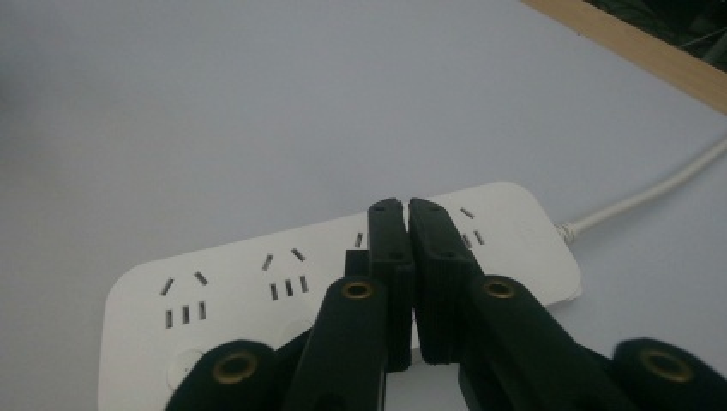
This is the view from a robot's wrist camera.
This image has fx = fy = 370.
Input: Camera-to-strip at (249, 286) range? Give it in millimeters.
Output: 156
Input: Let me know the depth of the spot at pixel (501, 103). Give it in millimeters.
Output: 273
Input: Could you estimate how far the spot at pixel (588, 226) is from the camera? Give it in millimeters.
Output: 200
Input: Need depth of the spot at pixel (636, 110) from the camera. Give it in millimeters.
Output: 274
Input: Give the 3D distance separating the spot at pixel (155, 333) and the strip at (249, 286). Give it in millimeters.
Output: 39
